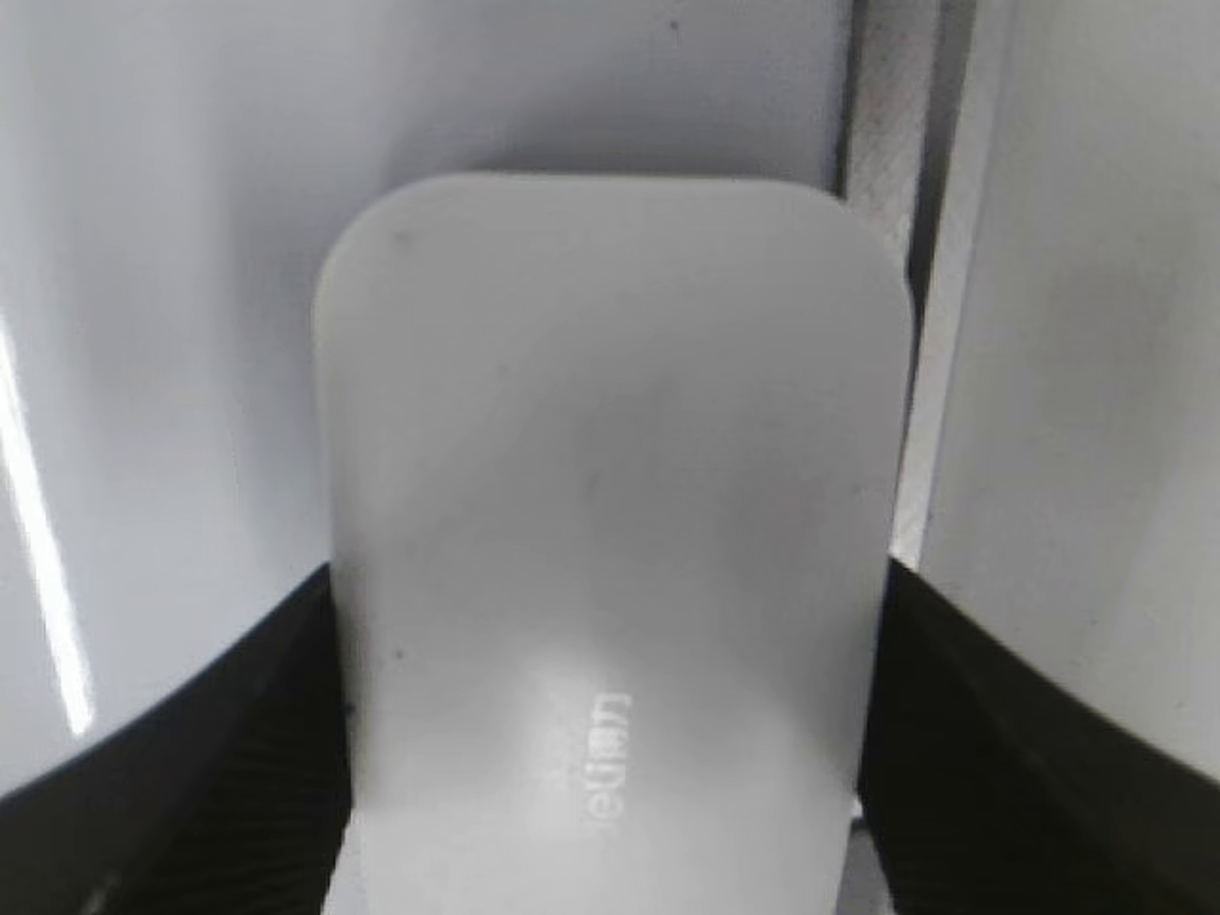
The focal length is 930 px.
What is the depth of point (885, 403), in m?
0.094
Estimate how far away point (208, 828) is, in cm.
7.2
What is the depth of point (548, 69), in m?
0.121
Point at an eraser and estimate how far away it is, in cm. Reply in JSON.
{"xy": [612, 536], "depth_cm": 9.6}
